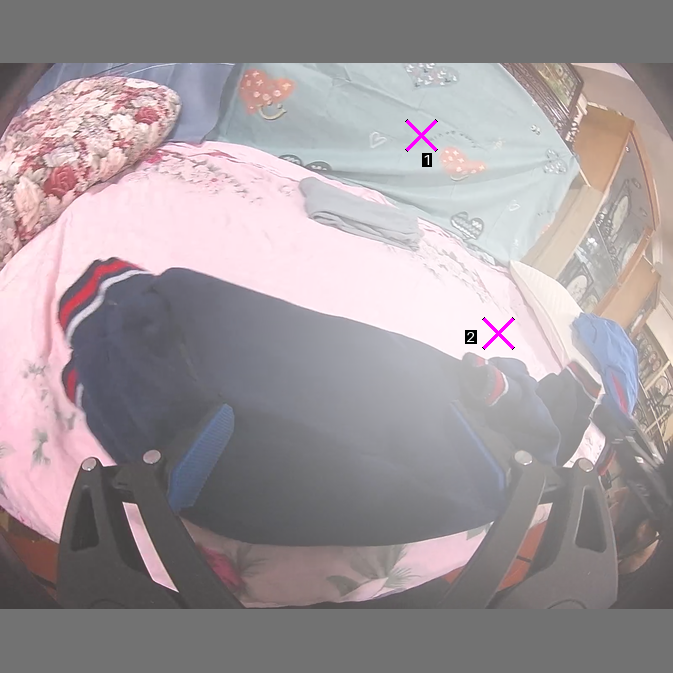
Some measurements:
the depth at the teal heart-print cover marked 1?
21.5 inches, roughly.

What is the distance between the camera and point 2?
That's 18.2 inches.

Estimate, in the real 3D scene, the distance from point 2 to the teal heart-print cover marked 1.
Roughly 22.5 inches.

